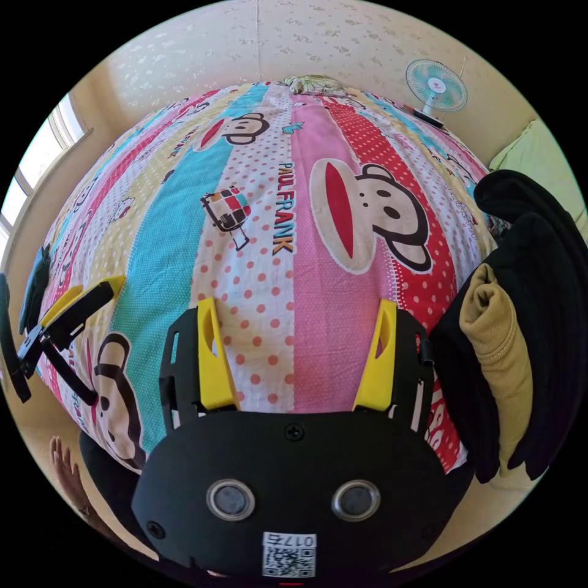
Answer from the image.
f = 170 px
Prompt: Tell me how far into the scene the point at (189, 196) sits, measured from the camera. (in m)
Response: About 0.182 m.

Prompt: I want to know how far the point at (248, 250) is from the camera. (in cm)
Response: About 15.6 cm.

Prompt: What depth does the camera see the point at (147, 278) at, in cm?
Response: About 14.4 cm.

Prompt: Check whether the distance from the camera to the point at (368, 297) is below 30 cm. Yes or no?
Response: Yes.

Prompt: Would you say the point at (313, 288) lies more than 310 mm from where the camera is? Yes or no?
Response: No.

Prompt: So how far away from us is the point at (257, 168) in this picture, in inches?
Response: About 7.8 in.

